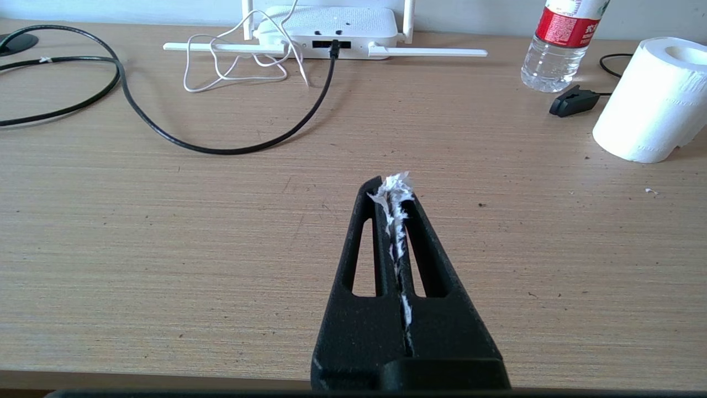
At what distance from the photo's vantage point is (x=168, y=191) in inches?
13.21

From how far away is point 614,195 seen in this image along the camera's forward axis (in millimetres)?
357

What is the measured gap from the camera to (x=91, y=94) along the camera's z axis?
45.4cm

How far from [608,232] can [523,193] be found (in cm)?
7.9

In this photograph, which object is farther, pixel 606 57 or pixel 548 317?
pixel 606 57

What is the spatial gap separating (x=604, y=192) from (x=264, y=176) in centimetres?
33.8

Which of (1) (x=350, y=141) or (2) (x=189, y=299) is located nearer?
(2) (x=189, y=299)

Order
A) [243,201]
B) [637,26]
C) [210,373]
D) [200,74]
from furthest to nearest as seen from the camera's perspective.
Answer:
[637,26] > [200,74] > [243,201] > [210,373]

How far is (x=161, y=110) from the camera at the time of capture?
0.430 metres

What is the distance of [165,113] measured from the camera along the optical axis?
425 mm

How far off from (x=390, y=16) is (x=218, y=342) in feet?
1.729

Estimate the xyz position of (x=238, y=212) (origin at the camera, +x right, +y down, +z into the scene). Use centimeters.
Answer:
(-10.2, 0.7, 32.2)

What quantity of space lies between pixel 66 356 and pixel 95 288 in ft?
0.166

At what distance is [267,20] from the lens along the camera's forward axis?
0.547 meters

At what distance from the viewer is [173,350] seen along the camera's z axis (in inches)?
9.51

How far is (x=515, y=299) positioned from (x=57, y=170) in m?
0.437

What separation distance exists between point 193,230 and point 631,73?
451 millimetres

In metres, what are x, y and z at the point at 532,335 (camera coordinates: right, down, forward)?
(0.126, 0.092, 0.253)

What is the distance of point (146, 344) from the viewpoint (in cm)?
24.4

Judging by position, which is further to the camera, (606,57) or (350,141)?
(606,57)

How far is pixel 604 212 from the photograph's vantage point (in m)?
0.341

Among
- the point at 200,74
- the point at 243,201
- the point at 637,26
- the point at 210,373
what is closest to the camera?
the point at 210,373

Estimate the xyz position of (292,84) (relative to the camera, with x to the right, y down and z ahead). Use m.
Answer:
(-0.080, -0.158, 0.476)
